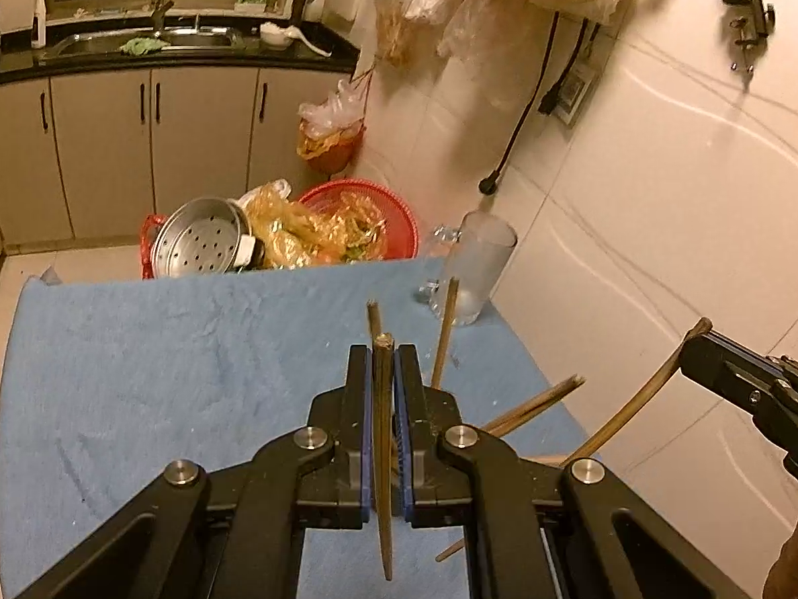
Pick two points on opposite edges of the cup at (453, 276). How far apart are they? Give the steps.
Real size ≈ 16.4 cm
Edges: (434, 314), (486, 212)
Size in pixels = sqrt((486 - 434)^2 + (314 - 212)^2) = 114 px
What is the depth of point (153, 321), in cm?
45.3
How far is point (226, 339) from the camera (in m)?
0.47
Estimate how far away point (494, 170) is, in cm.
74.4
